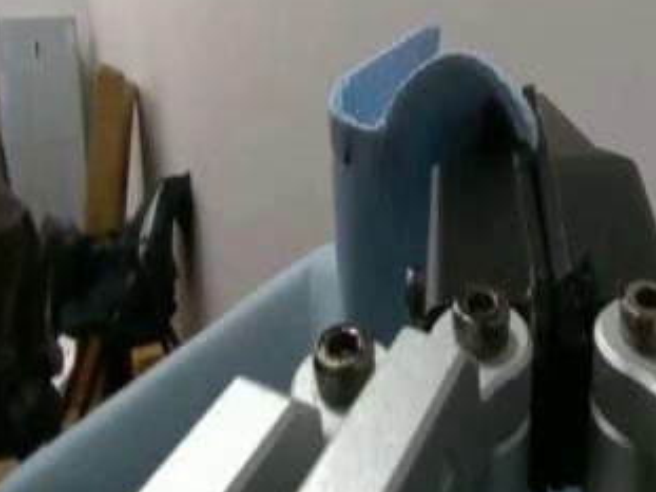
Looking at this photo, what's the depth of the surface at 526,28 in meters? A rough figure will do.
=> 0.9 m
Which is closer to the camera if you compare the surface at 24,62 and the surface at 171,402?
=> the surface at 171,402
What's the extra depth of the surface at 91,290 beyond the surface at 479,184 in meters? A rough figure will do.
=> 2.9 m
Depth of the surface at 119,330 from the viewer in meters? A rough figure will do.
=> 3.0 m
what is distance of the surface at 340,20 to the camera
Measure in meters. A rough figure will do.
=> 1.5 m
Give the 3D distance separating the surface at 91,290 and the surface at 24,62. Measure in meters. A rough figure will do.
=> 1.6 m
